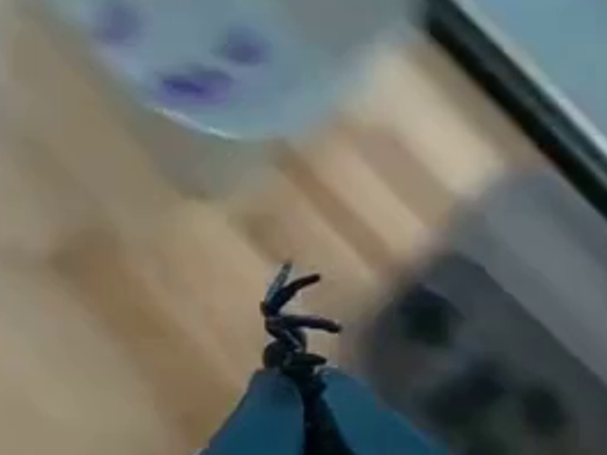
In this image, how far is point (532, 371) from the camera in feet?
1.342

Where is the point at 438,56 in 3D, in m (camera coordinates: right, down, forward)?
(0.083, -0.106, 0.482)

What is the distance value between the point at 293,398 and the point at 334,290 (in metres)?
0.308

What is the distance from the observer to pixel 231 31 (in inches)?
17.34

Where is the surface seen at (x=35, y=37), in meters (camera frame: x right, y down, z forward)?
(-0.150, -0.106, 0.411)

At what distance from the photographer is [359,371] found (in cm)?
38.4

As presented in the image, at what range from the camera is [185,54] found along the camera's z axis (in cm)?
42.6

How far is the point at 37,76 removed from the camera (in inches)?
15.84

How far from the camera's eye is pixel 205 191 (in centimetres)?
39.2

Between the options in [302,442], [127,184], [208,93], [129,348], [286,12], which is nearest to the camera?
[302,442]

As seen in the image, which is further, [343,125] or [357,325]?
[343,125]

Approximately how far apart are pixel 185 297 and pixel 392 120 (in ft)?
0.553

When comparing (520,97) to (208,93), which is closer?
(208,93)

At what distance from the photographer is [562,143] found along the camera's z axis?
18.32 inches

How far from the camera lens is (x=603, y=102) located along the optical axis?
1798 millimetres

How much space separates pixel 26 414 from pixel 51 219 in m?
0.100

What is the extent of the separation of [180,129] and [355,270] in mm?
128

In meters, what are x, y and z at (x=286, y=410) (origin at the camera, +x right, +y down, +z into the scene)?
(-0.002, 0.022, 0.088)

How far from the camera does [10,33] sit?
1.340 ft

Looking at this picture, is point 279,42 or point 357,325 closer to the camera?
point 357,325

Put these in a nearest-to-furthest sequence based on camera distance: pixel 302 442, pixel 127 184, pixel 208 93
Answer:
pixel 302 442
pixel 127 184
pixel 208 93

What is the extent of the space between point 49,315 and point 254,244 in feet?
0.368

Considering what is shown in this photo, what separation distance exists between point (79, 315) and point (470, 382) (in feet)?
0.673
